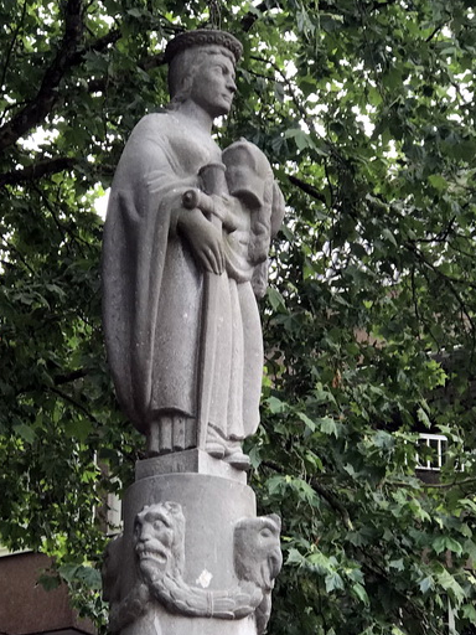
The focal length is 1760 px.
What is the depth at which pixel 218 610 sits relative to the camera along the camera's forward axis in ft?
25.0

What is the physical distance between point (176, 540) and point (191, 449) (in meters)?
0.54

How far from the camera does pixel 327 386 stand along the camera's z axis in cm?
1474

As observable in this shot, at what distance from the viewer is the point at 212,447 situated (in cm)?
811

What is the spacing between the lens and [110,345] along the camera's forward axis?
8.38 meters

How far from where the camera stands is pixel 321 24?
13.4m

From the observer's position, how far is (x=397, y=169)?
1610 cm

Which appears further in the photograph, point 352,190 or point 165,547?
point 352,190

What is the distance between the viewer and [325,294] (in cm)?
1486

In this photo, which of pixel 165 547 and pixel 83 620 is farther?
pixel 83 620

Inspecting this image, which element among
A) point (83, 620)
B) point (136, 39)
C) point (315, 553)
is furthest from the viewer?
point (83, 620)

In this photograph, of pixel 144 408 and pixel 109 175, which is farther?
pixel 109 175

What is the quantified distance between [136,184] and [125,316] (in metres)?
0.64

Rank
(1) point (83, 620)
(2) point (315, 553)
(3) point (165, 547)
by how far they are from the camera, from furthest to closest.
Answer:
(1) point (83, 620) > (2) point (315, 553) > (3) point (165, 547)

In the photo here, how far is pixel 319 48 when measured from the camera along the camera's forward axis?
13.9 m

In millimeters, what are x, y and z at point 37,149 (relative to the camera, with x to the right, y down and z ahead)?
(-1839, -1539, 16286)

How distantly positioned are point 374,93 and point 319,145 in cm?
171

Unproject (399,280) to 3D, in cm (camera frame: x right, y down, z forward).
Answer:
(146, -33, 1605)

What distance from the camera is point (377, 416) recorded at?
1491 cm

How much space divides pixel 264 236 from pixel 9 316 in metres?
6.24

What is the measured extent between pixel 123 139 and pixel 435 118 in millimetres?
2671

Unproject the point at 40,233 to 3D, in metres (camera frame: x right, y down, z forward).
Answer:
(-1.76, -0.74, 15.76)

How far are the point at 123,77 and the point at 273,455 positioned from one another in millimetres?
3504
